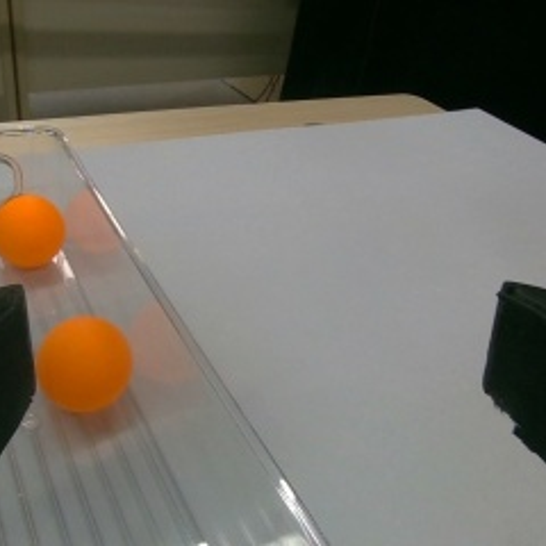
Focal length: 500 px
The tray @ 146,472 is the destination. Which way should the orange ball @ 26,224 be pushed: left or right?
right
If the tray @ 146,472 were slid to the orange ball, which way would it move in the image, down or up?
up
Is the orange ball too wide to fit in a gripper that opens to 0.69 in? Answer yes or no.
yes
